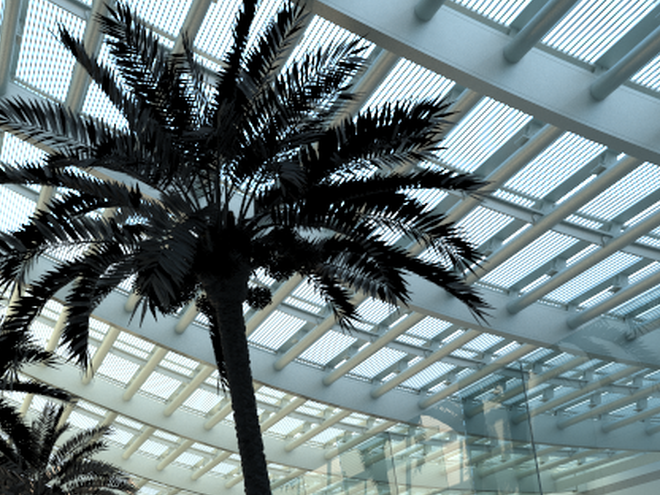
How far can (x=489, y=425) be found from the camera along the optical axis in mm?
9855

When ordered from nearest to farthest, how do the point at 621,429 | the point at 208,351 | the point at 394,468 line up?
the point at 621,429
the point at 394,468
the point at 208,351

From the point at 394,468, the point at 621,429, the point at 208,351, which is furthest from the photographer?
the point at 208,351

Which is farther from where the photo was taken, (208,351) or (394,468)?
(208,351)

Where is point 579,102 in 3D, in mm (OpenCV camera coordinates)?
(2448, -1368, 14258)

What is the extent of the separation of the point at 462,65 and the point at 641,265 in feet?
19.8

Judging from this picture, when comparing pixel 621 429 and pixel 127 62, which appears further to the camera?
pixel 127 62

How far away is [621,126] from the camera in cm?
1433

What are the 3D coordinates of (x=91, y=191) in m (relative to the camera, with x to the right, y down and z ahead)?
(-2.15, -0.48, 12.87)

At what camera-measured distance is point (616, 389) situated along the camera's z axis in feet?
28.9

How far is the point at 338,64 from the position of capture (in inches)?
508

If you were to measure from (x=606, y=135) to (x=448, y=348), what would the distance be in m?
8.50

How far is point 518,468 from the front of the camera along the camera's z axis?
32.2 feet

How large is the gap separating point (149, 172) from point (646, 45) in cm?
468

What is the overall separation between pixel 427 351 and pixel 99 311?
19.5 ft

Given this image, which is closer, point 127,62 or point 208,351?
point 127,62

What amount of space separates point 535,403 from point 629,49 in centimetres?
538

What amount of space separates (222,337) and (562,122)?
404 cm

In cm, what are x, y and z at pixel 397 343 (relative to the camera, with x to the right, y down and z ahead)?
(111, 157, 2303)

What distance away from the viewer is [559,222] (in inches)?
689

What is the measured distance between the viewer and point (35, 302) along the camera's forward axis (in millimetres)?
13463

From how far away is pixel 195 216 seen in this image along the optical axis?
468 inches

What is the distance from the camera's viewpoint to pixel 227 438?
31.0 metres
